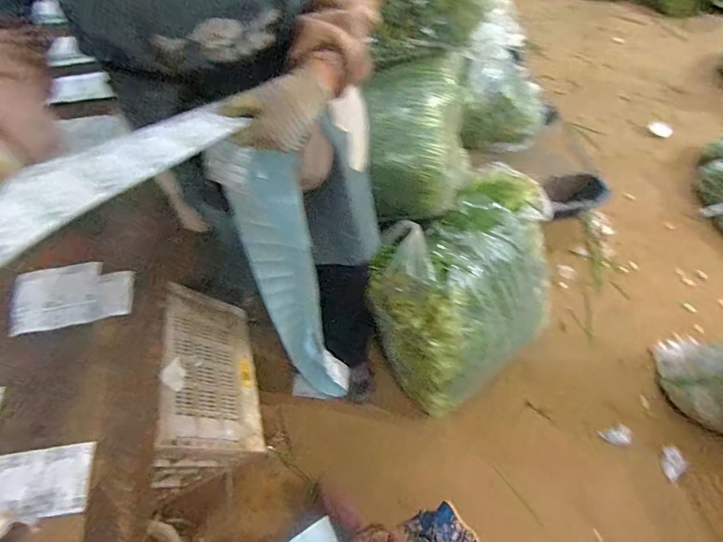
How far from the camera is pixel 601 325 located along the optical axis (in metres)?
1.353

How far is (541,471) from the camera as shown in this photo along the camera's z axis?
1186mm

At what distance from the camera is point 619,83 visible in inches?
75.55

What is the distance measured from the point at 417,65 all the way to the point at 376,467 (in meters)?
1.101

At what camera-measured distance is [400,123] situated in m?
0.938

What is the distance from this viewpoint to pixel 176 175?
65.5 cm

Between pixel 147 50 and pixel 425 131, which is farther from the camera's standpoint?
pixel 425 131

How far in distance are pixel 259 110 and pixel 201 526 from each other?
87.2 cm

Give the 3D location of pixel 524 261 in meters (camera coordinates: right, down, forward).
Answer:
(0.430, -0.025, 1.092)

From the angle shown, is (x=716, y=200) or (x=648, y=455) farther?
(x=716, y=200)

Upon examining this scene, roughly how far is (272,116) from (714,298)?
164.2cm

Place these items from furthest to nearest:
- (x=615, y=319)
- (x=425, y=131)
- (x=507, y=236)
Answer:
1. (x=615, y=319)
2. (x=507, y=236)
3. (x=425, y=131)

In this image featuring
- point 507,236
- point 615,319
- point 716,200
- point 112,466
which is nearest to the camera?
point 112,466

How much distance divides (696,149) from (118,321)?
225.0 cm

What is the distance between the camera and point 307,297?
2.789 ft

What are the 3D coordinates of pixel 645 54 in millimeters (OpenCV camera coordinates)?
(1263, -960, 1839)

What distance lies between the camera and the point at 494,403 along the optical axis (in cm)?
123.4

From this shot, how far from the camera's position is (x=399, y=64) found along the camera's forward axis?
1.045 metres

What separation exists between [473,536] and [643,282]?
46.16 inches

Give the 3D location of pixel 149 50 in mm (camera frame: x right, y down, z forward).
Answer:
(-247, -257, 483)

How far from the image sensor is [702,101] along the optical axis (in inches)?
72.78

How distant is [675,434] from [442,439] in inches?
26.81

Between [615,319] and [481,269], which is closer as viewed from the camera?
[481,269]
